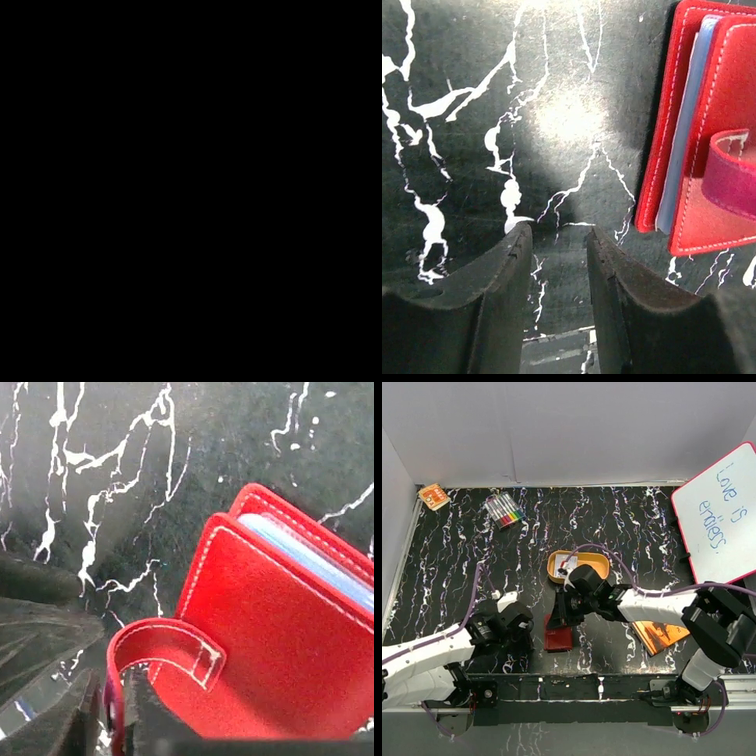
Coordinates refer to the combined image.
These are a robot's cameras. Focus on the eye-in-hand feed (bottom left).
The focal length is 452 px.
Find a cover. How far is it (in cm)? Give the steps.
Location: (295, 641)
Edge pixels: (187, 578), (366, 722)
Size in the image = sqrt((366 - 187)^2 + (722 - 578)^2) = 230 px
Physical size ≈ 7.1 cm
Distance = focal length * physical size / size in the image = 452 * 7.1 / 230 = 14.0 cm
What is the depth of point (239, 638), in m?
0.148
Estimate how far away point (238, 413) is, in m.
0.150
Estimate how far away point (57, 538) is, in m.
0.243
